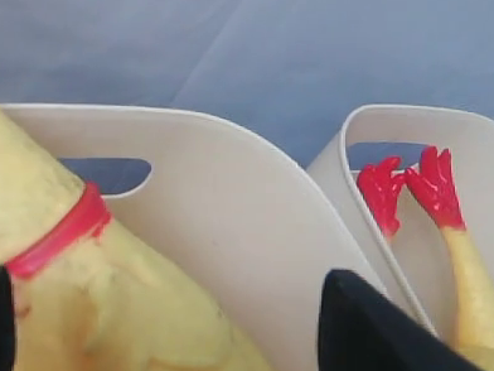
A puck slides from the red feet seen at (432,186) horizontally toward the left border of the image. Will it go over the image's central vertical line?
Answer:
yes
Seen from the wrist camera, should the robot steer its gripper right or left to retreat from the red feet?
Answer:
left
